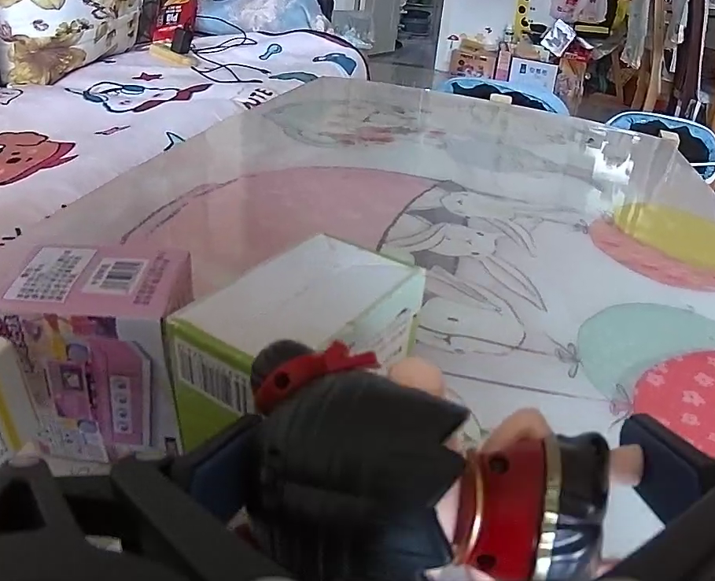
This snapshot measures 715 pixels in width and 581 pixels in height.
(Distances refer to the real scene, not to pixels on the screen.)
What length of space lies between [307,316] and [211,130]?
45.1 centimetres

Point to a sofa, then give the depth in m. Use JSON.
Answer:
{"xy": [20, 125], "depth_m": 0.846}

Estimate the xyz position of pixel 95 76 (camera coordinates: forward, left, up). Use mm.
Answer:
(1119, 577, 447)

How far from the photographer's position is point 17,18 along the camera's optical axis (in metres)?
0.963

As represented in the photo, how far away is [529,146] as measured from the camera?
0.601 meters

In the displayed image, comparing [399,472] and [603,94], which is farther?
[603,94]

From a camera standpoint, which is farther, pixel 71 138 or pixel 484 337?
pixel 71 138

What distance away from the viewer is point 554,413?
9.12 inches

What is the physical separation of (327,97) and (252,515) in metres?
0.681

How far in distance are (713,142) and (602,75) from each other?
3095 mm

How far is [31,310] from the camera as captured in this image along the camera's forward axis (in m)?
0.158

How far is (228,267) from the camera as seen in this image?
1.062 feet

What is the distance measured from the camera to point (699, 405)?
9.32 inches

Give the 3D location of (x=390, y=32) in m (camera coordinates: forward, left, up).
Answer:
(4.293, -0.209, 2.006)

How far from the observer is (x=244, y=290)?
0.573 ft

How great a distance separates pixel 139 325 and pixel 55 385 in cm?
4.3

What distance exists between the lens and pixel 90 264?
179 millimetres

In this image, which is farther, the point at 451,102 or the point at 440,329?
the point at 451,102

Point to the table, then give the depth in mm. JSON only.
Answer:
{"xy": [531, 205], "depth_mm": 446}

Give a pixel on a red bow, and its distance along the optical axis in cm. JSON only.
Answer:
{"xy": [315, 371], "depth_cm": 11.7}
